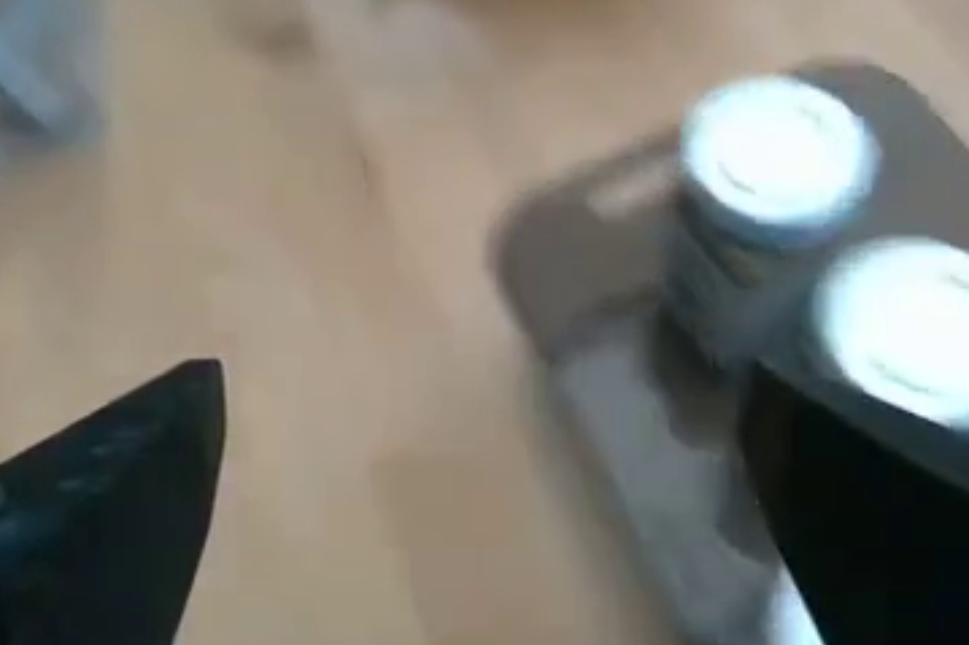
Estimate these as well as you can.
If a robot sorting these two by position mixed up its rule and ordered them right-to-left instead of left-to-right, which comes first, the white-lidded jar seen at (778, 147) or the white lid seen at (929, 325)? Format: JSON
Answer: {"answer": "the white lid"}
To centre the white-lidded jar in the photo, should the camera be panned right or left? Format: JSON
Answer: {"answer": "right"}
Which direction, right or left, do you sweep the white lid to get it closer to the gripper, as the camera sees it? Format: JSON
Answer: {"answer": "left"}
